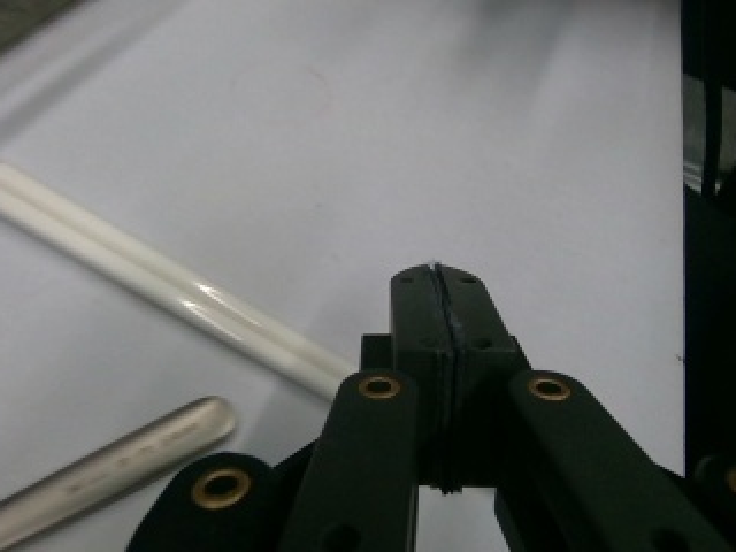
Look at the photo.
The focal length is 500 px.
the chopsticks at [132, 270] depth:
15.2 cm.
camera-to-metal cutlery handle at [83, 477] distance:
11.9 cm.
lens-to-spot at pixel [5, 141] distance:
17.2 cm.
3D distance between the spot at pixel [320, 380] and the chopsticks at [132, 270]:
6.6 cm.
real distance the spot at pixel [5, 141] to the metal cutlery handle at [83, 477]:
12.0 cm.
